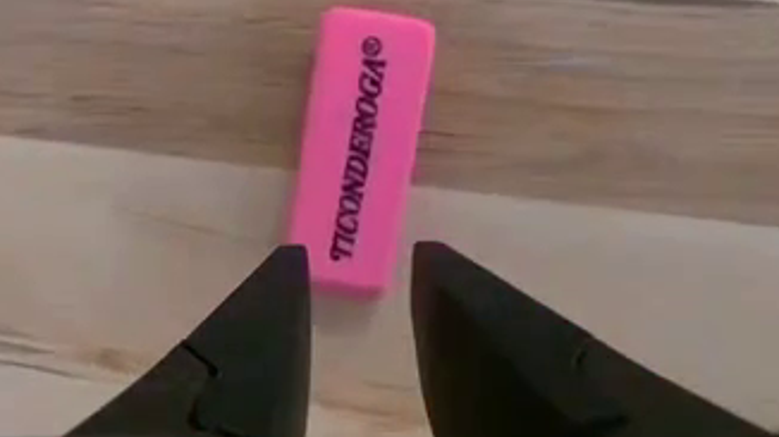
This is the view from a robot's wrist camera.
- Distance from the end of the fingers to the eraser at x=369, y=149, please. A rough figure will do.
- Approx. 4 cm.
